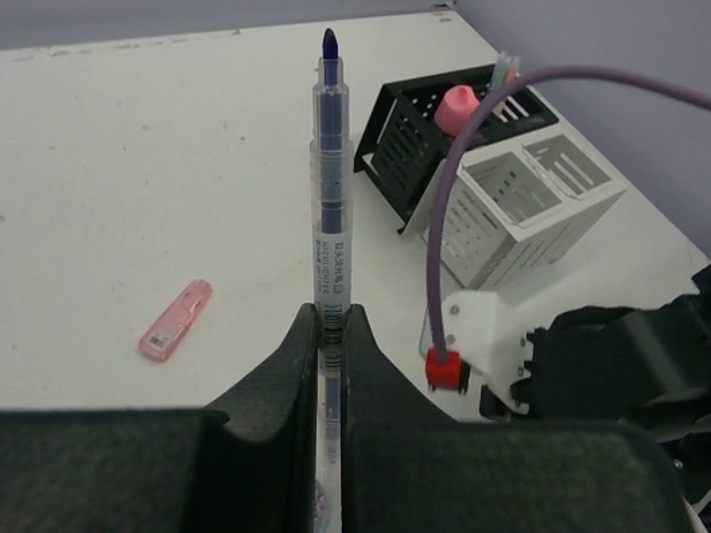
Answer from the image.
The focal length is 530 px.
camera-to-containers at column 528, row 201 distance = 54 cm
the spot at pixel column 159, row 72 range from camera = 64 cm
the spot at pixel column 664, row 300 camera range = 66 cm
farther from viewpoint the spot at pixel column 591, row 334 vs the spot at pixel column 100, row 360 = the spot at pixel column 100, row 360
